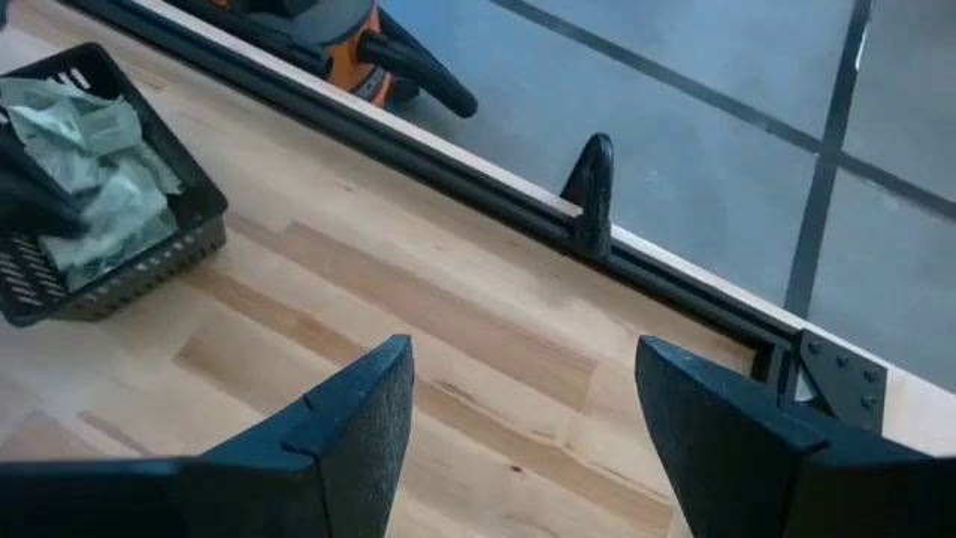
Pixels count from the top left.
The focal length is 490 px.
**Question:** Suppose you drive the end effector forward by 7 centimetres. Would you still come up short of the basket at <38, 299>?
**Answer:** Yes.

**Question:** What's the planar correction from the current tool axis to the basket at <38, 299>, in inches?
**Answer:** Left by 9.8 inches, down by 1.9 inches.

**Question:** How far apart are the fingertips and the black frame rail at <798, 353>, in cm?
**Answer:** About 29.3 centimetres.

